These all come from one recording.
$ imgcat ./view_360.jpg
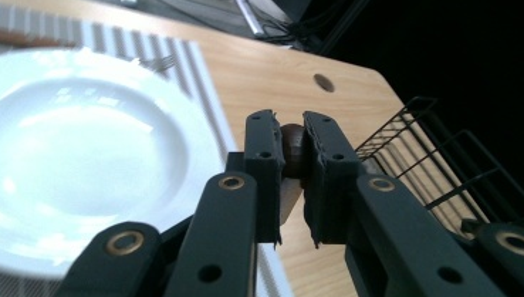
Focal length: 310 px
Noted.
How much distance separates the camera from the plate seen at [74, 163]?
258 millimeters
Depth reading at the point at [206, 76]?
420 millimeters
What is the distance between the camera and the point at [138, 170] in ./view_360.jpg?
282 millimeters
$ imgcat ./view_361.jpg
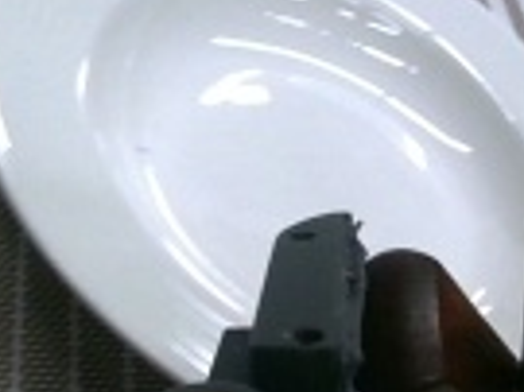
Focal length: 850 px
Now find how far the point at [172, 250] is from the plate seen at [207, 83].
83 millimeters
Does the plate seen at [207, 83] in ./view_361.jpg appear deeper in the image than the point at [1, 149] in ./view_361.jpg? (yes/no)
Yes
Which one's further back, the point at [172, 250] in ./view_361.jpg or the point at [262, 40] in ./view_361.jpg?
The point at [262, 40] in ./view_361.jpg
